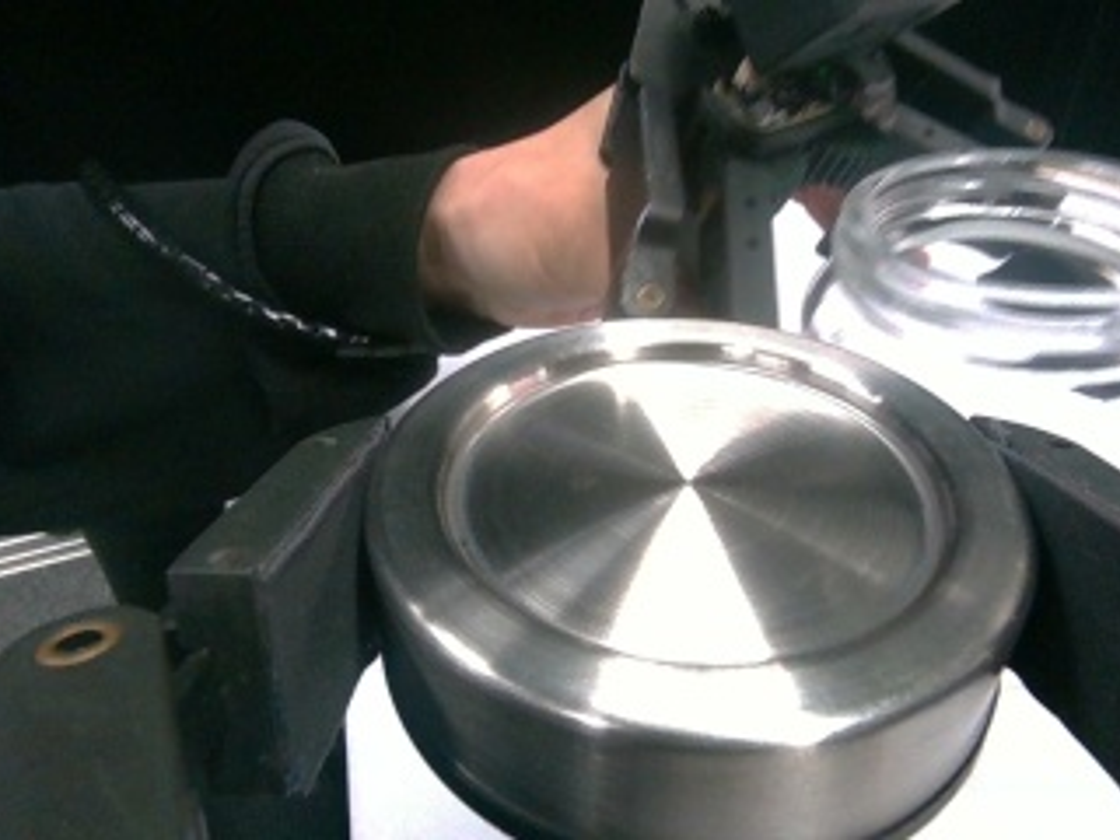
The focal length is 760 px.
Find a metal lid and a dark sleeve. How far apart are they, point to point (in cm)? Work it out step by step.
Metal lid: pixel (698, 537), depth ≈ 7.8 cm
Dark sleeve: pixel (85, 400), depth ≈ 27.7 cm
Gap in the image plane ≈ 20.2 cm
Depth gap = 27.7 - 7.8 = 19.9 cm
Distance = √(gap in the image plane² + depth gap²) = √(20.2² + 19.9²) = 28.4 cm
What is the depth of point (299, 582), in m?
0.07
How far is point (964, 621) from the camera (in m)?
0.07
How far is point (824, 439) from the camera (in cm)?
8.9
